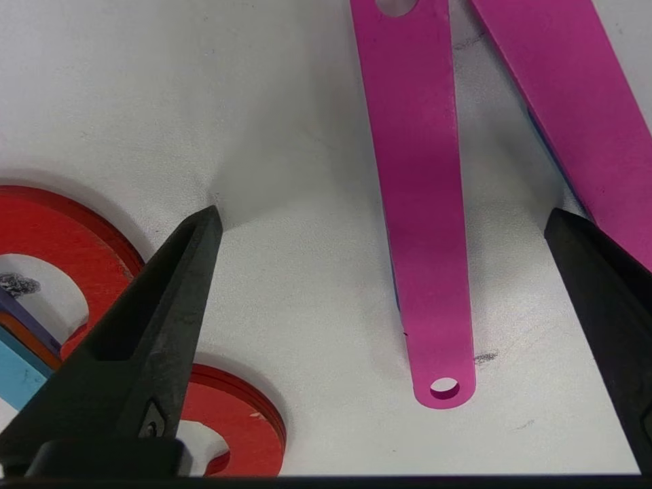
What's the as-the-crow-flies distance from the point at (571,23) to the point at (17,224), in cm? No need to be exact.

15 centimetres.

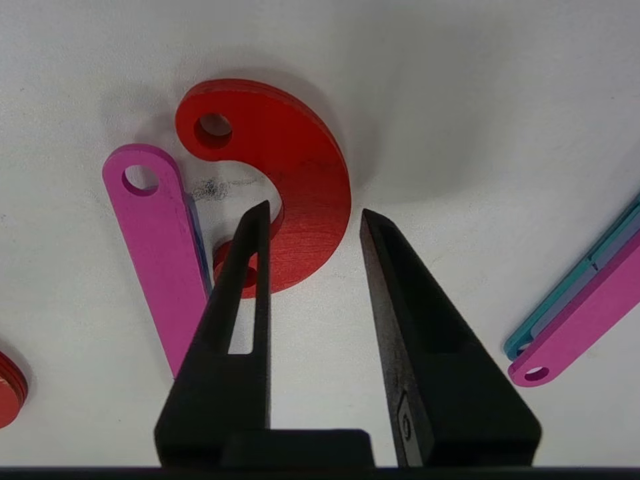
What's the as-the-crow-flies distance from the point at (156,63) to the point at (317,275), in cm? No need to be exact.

8 centimetres.

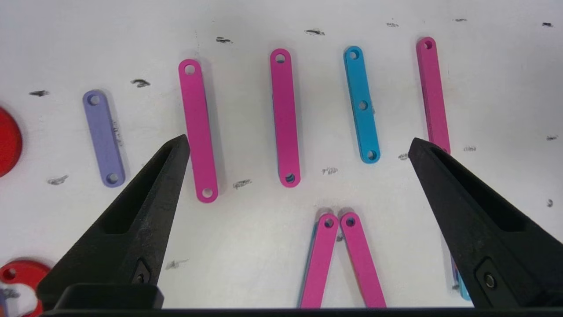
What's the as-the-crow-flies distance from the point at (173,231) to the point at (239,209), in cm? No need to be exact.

7 centimetres.

